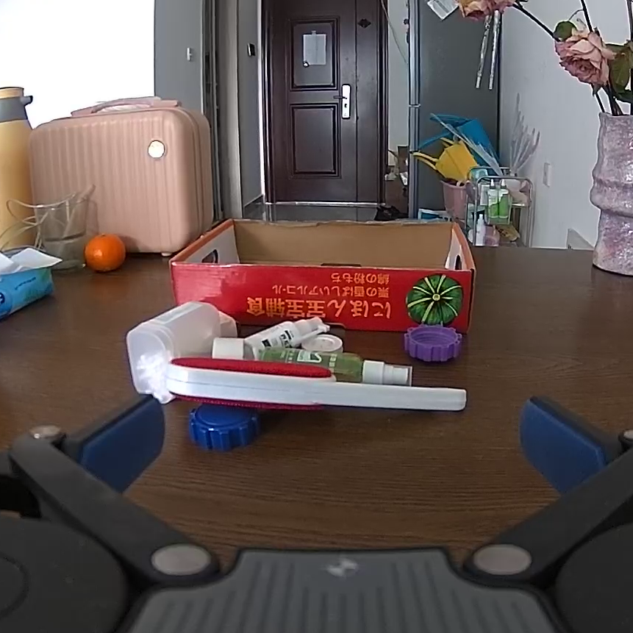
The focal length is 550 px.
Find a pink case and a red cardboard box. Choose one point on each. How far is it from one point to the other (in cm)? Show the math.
Pink case: pixel (143, 152), depth ≈ 79.5 cm
Red cardboard box: pixel (380, 275), depth ≈ 55.6 cm
Offset in the image plane ≈ 39.5 cm
Depth offset = 79.5 − 55.6 = 23.9 cm
Straight-line distance = √(offset in the image plane² + depth offset²) = √(39.5² + 23.9²) = 46.2 cm
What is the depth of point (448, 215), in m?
3.10
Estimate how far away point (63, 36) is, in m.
2.80
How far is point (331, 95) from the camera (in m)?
4.93
